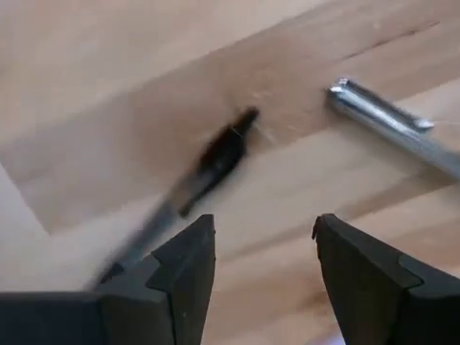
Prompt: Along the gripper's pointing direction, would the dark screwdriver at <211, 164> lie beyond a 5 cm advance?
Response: nope

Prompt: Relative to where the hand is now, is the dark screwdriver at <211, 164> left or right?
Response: left

